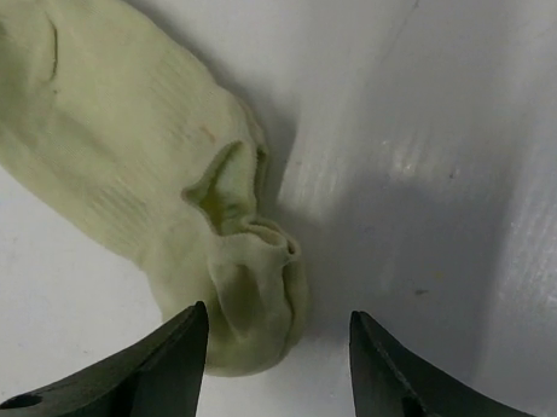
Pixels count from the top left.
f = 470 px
Q: Is the beige sock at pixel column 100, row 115 located at the right of the gripper, in this picture? (Y/N)
A: N.
Q: Going 10 cm along the direction the fingers point: short of the beige sock still? (Y/N)
A: N.
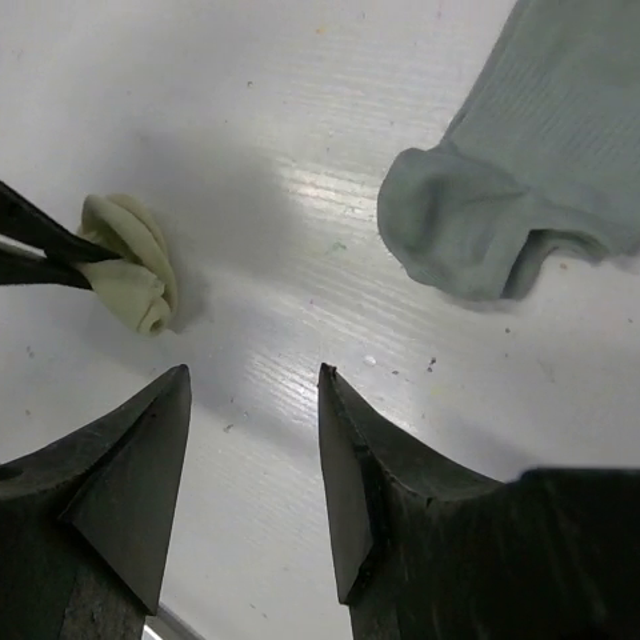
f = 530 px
Q: Is the small grey fabric ankle sock located at the right of the gripper, in this picture? (Y/N)
A: Y.
Q: Going 15 cm along the direction the fingers point: short of the small grey fabric ankle sock still? (Y/N)
A: N.
